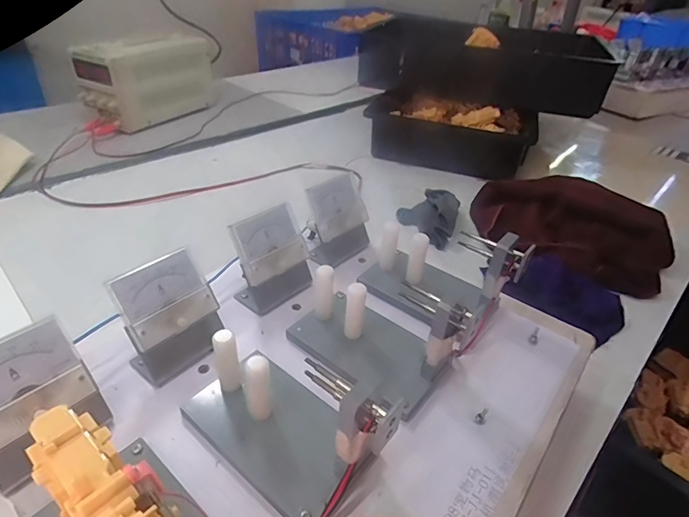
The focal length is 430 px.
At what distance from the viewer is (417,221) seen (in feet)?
2.13

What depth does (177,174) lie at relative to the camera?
29.87 inches

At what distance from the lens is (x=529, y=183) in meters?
0.69

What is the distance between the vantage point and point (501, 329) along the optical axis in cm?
37.9

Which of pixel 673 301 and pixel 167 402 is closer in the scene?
pixel 167 402

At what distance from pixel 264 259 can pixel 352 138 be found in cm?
70.7

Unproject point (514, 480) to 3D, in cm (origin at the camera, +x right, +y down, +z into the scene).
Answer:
(10.9, 14.2, 27.3)

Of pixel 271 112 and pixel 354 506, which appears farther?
pixel 271 112

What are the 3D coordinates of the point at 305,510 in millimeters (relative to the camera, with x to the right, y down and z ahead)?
(-22, 142, 241)

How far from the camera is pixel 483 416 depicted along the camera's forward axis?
304 mm

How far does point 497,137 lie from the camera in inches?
30.23

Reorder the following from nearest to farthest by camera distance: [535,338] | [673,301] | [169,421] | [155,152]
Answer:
1. [169,421]
2. [535,338]
3. [673,301]
4. [155,152]

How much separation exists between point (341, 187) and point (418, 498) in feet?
0.96

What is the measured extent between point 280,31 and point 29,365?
1.94 m

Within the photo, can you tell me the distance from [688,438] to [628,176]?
0.66 meters

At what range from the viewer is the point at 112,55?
820mm

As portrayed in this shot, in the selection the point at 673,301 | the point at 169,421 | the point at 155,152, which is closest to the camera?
the point at 169,421

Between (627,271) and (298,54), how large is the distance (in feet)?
5.55

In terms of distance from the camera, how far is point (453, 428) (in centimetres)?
30.2

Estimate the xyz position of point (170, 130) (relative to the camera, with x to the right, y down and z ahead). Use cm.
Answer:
(-38.5, -28.4, 94.3)

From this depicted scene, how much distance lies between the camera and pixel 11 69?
1.65 meters

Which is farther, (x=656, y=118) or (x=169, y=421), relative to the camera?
(x=656, y=118)

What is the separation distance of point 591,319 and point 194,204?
547mm
